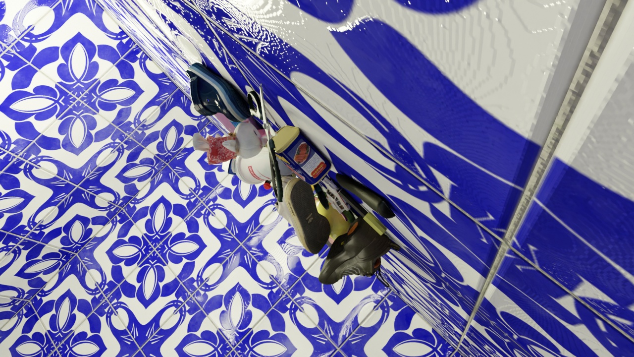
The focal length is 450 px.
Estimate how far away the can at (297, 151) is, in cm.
82.2
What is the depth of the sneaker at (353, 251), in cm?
104.6
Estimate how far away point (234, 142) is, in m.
0.946
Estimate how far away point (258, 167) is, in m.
1.052
